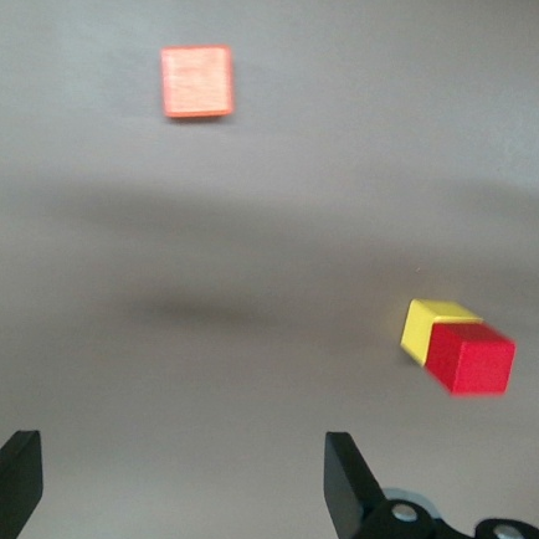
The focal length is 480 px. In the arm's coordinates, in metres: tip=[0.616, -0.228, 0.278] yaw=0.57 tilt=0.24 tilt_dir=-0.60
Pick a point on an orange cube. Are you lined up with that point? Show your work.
Orange cube: at (195, 72)
Going straight down, the gripper lands at: (172, 236)
Gap right in the picture ≈ 0.023 m
Gap up in the picture ≈ 0.135 m
Picture right, in the arm's axes = (cos(yaw), sin(yaw)) = (cos(0.57), sin(0.57)) = (0.842, 0.540)
Picture up, in the arm's axes = (-sin(yaw), cos(yaw)) = (-0.540, 0.842)
Move = gap right × picture right + gap up × picture up = 0.023 × (0.842, 0.540) + 0.135 × (-0.540, 0.842) = (-0.054, 0.126) m
Goal = tip + move = (0.616, -0.228) + (-0.054, 0.126) = (0.562, -0.102) m
Distance to move = √((-0.054)² + 0.126²) = 0.137 m
Lined up (within 0.02 m)? 0.137 ≥ 0.02, so no
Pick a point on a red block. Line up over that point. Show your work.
Red block: at (472, 358)
Going straight down, the gripper lands at: (172, 236)
Gap right in the picture ≈ 0.241 m
Gap up in the picture ≈ -0.091 m
Picture right, in the arm's axes = (cos(yaw), sin(yaw)) = (cos(0.57), sin(0.57)) = (0.842, 0.540)
Picture up, in the arm's axes = (-sin(yaw), cos(yaw)) = (-0.540, 0.842)
Move = gap right × picture right + gap up × picture up = 0.241 × (0.842, 0.540) + (-0.091) × (-0.540, 0.842) = (0.252, 0.054) m
Goal = tip + move = (0.616, -0.228) + (0.252, 0.054) = (0.868, -0.174) m
Distance to move = √(0.252² + 0.054²) = 0.258 m
Lined up to begin with (within 0.02 m)? 0.258 ≥ 0.02, so no
